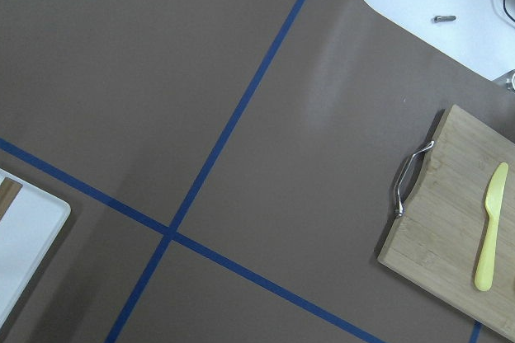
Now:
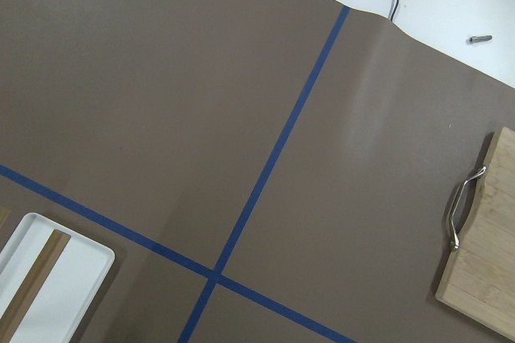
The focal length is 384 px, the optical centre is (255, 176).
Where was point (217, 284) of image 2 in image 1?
[172, 241]
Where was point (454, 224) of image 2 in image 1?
[400, 194]
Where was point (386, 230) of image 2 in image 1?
[337, 196]
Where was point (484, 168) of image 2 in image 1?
[432, 142]
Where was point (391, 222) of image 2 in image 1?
[342, 188]
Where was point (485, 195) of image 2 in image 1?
[431, 168]
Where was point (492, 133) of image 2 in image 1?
[443, 109]
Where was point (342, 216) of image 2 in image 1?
[296, 181]
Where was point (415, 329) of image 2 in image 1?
[357, 288]
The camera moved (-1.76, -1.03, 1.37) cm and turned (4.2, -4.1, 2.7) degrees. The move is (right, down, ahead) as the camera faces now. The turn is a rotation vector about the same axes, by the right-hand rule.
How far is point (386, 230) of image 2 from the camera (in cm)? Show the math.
In image 1: (337, 196)
Lens distortion: small
Corrected for the turn = (337, 196) rotated by (-4.2, 4.1, -2.7) degrees = (368, 220)
Parallax in x = 368 − 386 = -18 px
Pixels from centre = 368 − 255 = 113 px
Depth = (focal length × move right − pixels from centre × move ahead) ÷ parallax = (384 × (-1.76) − 113 × 1.37) ÷ (-18) = (-675.84 − 154.81) ÷ (-18) = -830.65 ÷ (-18) = 46.1 cm
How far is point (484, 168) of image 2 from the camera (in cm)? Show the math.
In image 1: (432, 142)
Lens distortion: small
Corrected for the turn = (432, 142) rotated by (-4.2, 4.1, -2.7) degrees = (464, 160)
Parallax in x = 464 − 484 = -20 px
Pixels from centre = 464 − 255 = 209 px
Depth = (focal length × move right − pixels from centre × move ahead) ÷ parallax = (384 × (-1.76) − 209 × 1.37) ÷ (-20) = (-675.84 − 286.33) ÷ (-20) = -962.17 ÷ (-20) = 48.1 cm
